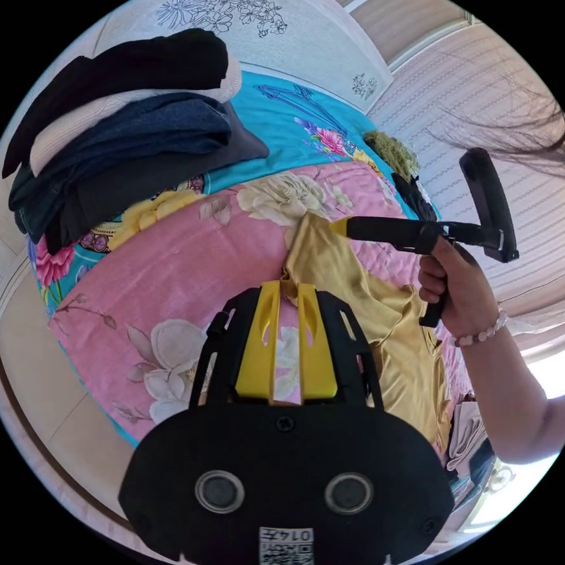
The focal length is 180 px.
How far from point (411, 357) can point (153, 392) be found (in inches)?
18.24

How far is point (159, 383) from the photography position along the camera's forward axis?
0.131 meters

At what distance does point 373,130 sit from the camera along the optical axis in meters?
0.739

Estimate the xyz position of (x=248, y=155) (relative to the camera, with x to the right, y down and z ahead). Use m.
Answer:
(-0.061, -0.216, 0.262)

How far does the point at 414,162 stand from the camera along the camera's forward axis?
819 millimetres

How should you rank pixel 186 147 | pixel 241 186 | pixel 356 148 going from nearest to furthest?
pixel 186 147 < pixel 241 186 < pixel 356 148

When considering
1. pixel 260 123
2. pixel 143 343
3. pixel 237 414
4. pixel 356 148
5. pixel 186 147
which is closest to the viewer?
pixel 237 414

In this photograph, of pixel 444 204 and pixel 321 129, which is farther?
pixel 444 204

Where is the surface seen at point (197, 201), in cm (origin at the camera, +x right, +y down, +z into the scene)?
(-10.8, -10.2, 20.2)

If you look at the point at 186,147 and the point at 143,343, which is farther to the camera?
the point at 186,147

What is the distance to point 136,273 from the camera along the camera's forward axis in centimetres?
14.8

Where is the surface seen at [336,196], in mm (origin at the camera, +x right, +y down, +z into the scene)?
(118, -191, 364)

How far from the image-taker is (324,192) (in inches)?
13.60

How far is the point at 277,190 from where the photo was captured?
0.907 feet

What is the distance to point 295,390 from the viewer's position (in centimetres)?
18.5

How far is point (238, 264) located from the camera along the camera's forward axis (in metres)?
0.196

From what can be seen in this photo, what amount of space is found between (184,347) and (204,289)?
60mm

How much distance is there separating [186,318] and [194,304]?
16 mm

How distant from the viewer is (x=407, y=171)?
81.8 centimetres

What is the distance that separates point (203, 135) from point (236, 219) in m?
0.119

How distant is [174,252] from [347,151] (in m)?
0.692

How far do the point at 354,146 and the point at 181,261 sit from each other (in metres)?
0.741

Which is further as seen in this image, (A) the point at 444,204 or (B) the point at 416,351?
(A) the point at 444,204
